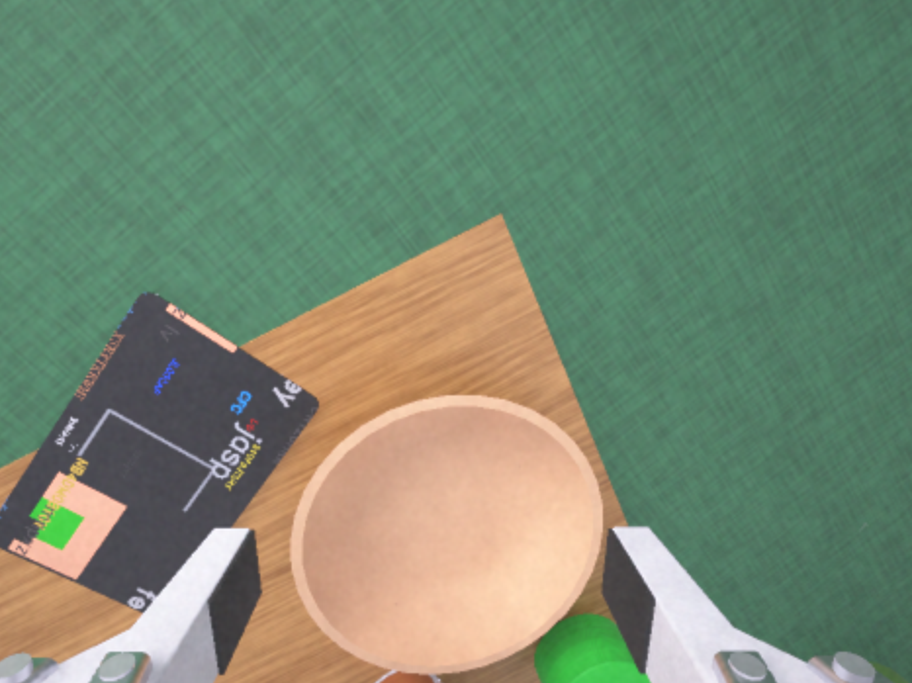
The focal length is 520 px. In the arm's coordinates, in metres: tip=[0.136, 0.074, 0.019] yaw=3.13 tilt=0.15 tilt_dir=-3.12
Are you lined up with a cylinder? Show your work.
Cylinder: pixel (592, 680)
Going straight down, the gripper lands at: (410, 478)
Error right in the picture ≈ 0.055 m
Error up in the picture ≈ -0.064 m
Picture right, in the arm's axes = (cos(yaw), sin(yaw)) = (cos(3.13), sin(3.13)) = (-1.000, 0.012)
Picture up, in the arm's axes = (-sin(yaw), cos(yaw)) = (-0.012, -1.000)
Move = error right × picture right + error up × picture up = 0.055 × (-1.000, 0.012) + (-0.064) × (-0.012, -1.000) = (-0.054, 0.065) m
Target = tip + move = (0.136, 0.074) + (-0.054, 0.065) = (0.082, 0.139) m
Distance to move = √((-0.054)² + 0.065²) = 0.085 m
Lined up (within 0.02 m)? 0.085 ≥ 0.02, so no
